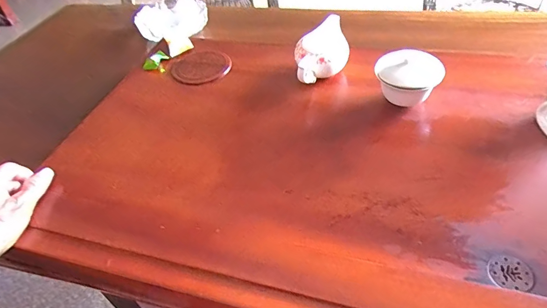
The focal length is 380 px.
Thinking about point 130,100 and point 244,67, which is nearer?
point 130,100

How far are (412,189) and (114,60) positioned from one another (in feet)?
2.530

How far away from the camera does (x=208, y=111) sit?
54.0 cm

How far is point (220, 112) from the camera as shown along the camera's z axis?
21.35 inches

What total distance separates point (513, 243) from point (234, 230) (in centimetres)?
27.0

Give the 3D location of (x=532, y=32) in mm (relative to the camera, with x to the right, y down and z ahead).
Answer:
(489, -228, 706)

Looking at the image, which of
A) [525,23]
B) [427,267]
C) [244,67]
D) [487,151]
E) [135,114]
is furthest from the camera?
[525,23]

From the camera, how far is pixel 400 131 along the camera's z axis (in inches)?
19.06

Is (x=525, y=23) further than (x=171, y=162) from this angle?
Yes

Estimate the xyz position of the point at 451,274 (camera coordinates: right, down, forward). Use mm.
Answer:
(160, 108, 338)

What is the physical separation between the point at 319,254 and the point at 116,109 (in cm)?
34.7

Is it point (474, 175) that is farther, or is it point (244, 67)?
point (244, 67)

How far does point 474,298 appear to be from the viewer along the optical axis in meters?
0.314

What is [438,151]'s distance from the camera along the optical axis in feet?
1.474

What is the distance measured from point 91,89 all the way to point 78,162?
1.527ft

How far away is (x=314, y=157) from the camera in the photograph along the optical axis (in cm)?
46.5

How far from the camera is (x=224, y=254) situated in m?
0.372

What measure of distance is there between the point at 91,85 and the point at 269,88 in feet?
1.671

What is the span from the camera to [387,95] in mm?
491

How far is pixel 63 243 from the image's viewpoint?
39.6 centimetres

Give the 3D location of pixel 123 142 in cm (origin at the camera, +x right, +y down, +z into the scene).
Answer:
(-19.5, -1.5, 48.9)

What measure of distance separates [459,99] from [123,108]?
1.502ft

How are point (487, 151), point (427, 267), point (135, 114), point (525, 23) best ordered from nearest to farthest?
1. point (427, 267)
2. point (487, 151)
3. point (135, 114)
4. point (525, 23)
